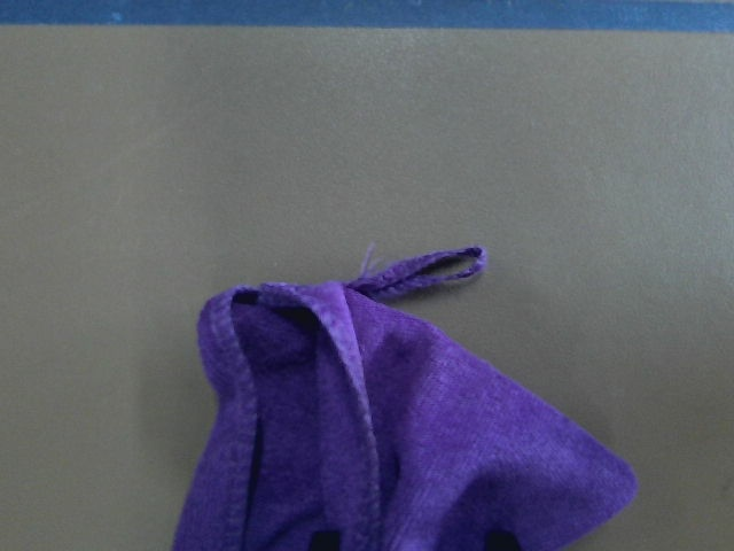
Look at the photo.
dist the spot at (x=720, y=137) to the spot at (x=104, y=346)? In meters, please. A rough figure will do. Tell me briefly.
0.21 m or so.

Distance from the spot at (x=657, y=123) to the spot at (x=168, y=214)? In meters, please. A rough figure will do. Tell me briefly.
Around 0.16 m, point to point.

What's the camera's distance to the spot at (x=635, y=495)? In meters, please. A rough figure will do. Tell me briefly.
0.16 m, roughly.

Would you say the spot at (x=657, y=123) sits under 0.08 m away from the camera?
no

